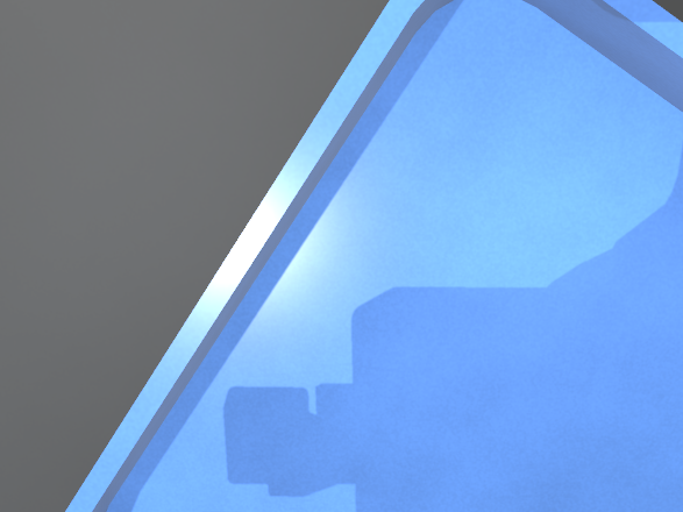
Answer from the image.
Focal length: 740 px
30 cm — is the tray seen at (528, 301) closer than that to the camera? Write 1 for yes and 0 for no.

1

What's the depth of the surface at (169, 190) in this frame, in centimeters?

16.2 cm.

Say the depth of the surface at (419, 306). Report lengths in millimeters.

159 mm.

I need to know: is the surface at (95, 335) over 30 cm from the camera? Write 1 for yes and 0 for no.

0

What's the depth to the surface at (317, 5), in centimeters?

15.1 cm.

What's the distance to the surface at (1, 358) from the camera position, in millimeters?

175 mm.

